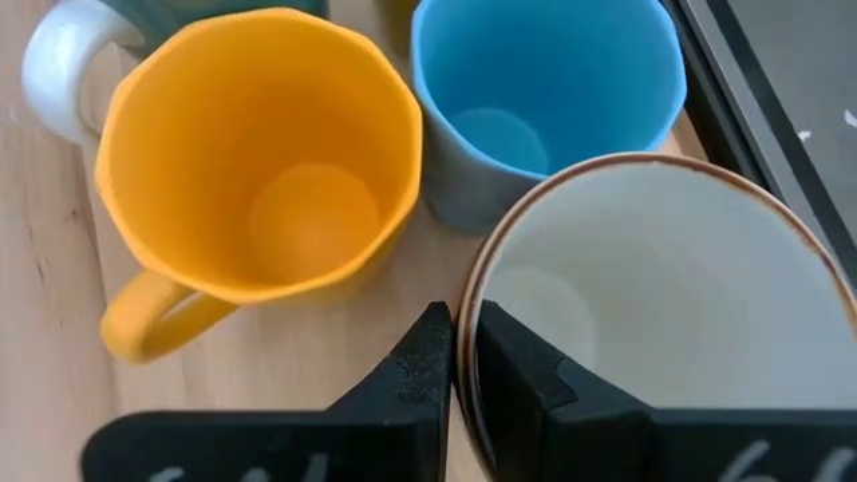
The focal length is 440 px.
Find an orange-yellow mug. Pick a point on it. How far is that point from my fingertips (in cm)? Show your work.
Where the fingertips would meet: at (467, 318), depth ≈ 10.9 cm
Orange-yellow mug: at (257, 169), depth ≈ 19.2 cm
Ahead = object depth - fingertip depth = 19.2 - 10.9 = 8.3 cm
Right of the fingertips ≈ -8.4 cm
Down from the fingertips ≈ -5.1 cm
Total distance = √(ahead² + right² + down²) = √(8.3² + (-8.4)² + (-5.1)²) = 12.9 cm
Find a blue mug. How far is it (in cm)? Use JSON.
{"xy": [552, 87], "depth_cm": 19.6}
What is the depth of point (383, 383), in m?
0.065
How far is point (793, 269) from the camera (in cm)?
11.2
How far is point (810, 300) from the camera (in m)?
0.111
